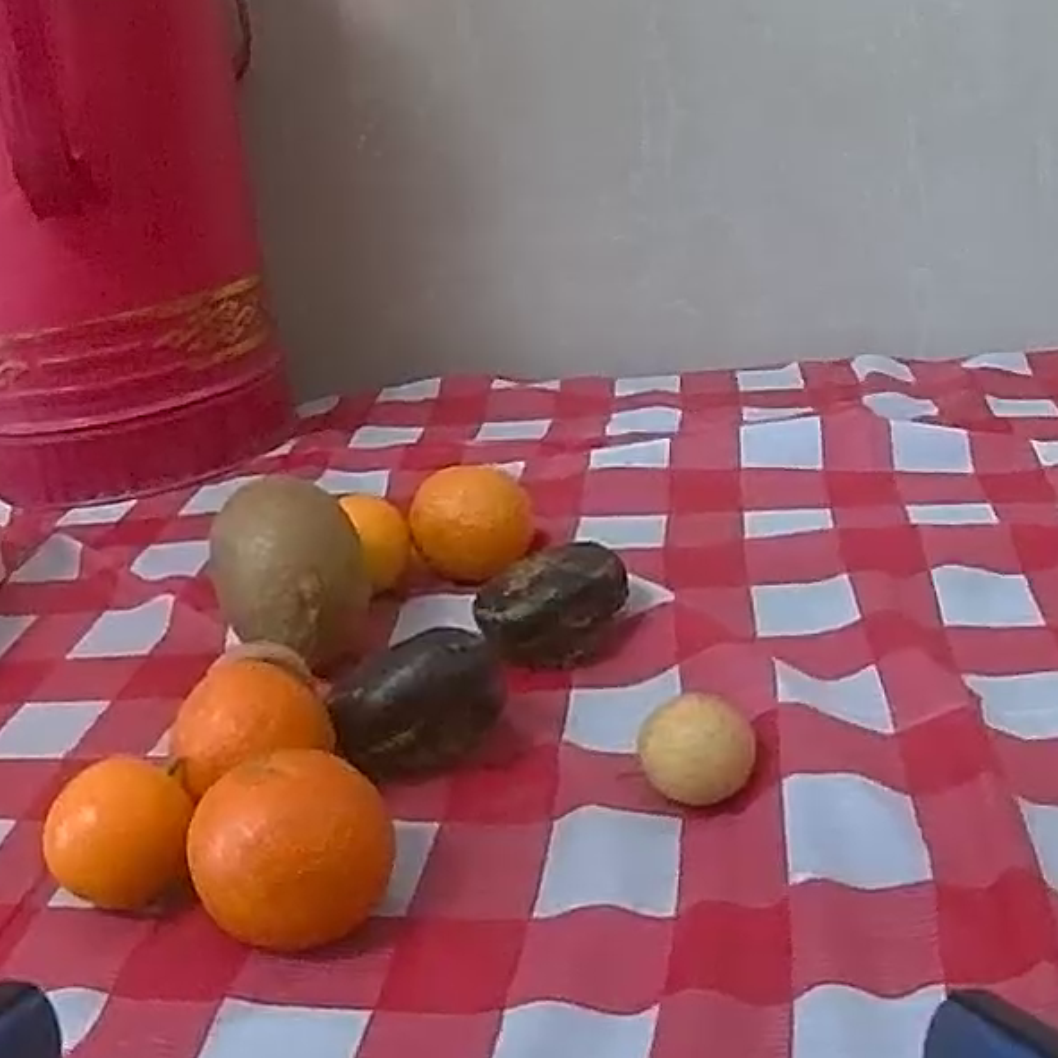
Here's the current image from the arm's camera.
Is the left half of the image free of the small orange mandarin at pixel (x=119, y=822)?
no

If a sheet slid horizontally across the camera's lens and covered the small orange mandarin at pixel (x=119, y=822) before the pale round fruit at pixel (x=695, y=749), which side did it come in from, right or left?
left

